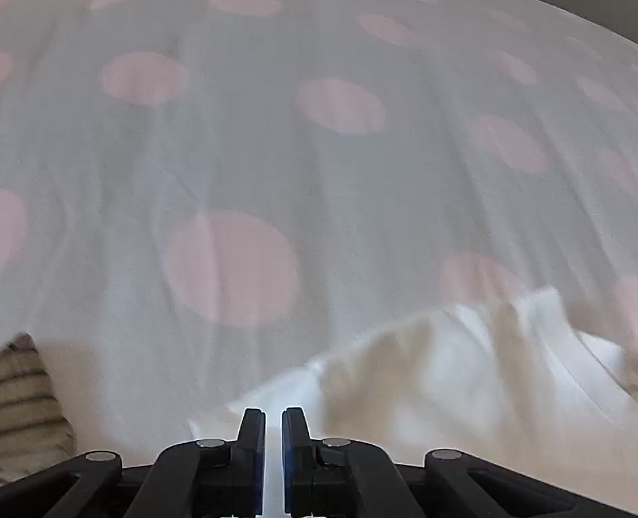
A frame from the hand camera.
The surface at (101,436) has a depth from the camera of 0.186 m.
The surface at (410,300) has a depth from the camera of 0.264 m.
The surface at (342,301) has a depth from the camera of 0.253 m.
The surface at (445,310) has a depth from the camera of 0.252 m.
